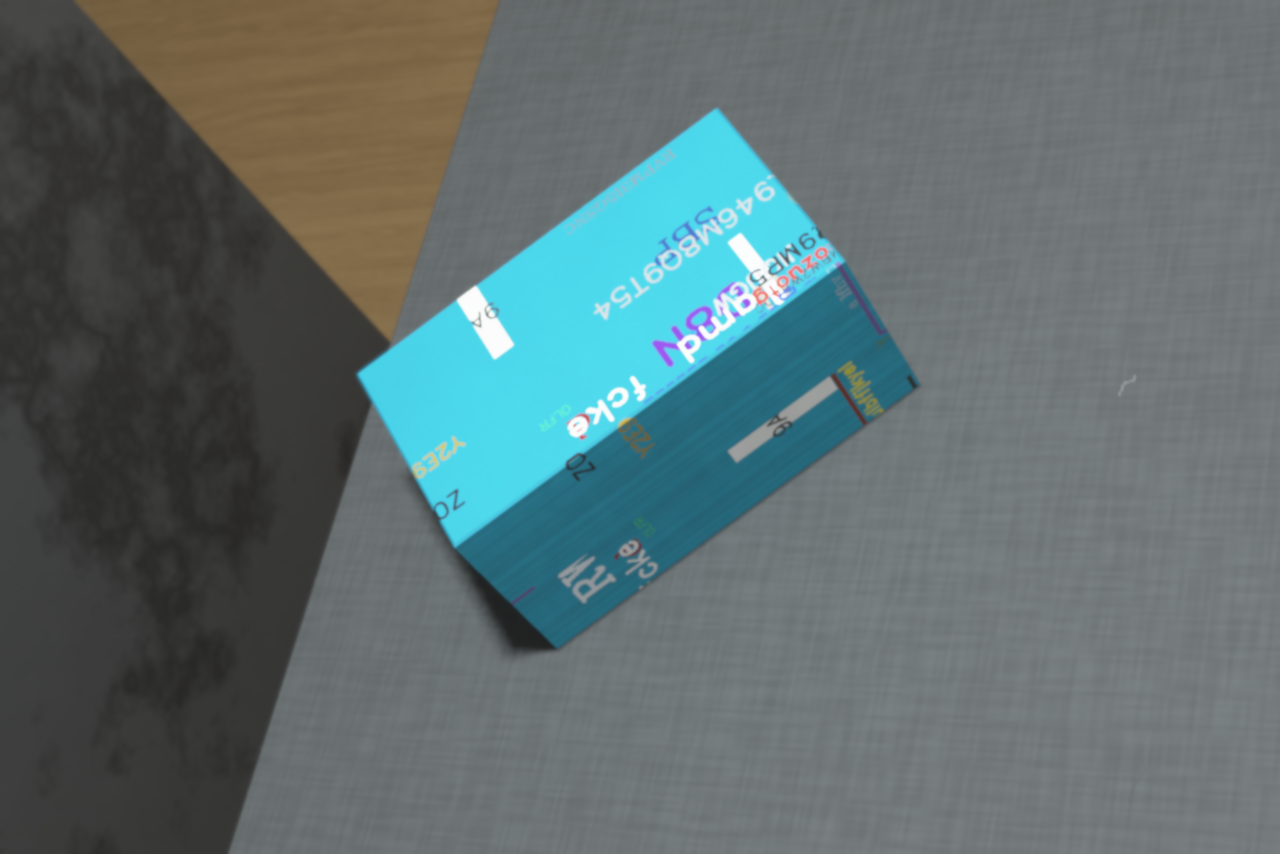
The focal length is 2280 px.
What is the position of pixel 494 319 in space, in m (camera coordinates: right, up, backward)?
(-0.043, 0.032, -0.669)

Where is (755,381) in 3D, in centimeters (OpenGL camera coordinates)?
(3.3, 1.3, -64.2)

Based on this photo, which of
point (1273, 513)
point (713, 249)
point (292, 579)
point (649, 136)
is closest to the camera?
point (1273, 513)

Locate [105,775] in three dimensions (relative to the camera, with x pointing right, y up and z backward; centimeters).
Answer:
(-24.8, -16.2, -105.8)

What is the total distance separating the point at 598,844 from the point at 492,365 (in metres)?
0.140

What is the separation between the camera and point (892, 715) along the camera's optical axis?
2.044 feet

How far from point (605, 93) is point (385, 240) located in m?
1.255

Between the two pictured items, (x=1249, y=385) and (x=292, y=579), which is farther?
(x=292, y=579)

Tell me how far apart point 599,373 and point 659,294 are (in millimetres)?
29

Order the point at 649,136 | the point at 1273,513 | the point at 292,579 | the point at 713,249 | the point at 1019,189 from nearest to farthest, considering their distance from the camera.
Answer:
the point at 1273,513
the point at 713,249
the point at 1019,189
the point at 649,136
the point at 292,579

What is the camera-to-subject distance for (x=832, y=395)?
0.661m

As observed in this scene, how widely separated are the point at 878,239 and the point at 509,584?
0.537ft

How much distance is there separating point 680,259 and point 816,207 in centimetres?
9.3

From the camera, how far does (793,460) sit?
26.46 inches

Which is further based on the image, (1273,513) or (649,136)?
(649,136)

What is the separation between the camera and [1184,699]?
1.935 feet

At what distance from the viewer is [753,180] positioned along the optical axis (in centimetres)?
65.4

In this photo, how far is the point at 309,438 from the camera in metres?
1.204

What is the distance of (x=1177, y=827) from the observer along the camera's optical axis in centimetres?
57.3

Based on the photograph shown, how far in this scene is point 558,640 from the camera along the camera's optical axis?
678 mm

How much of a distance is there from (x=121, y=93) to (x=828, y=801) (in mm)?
605

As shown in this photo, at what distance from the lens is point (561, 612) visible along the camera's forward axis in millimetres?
670
